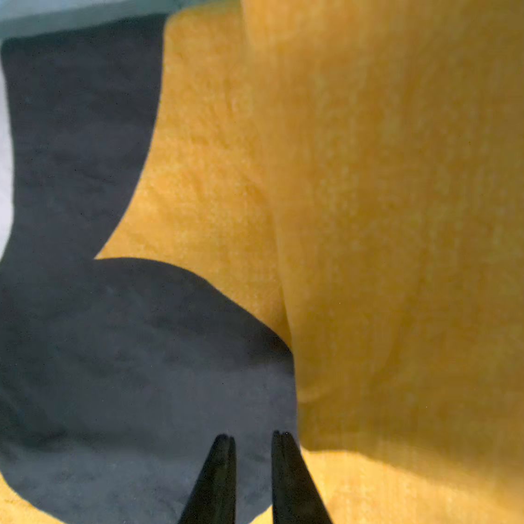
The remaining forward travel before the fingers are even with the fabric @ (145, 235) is 4 cm.
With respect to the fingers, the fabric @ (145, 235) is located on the left.
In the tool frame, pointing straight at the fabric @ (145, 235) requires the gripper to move up.
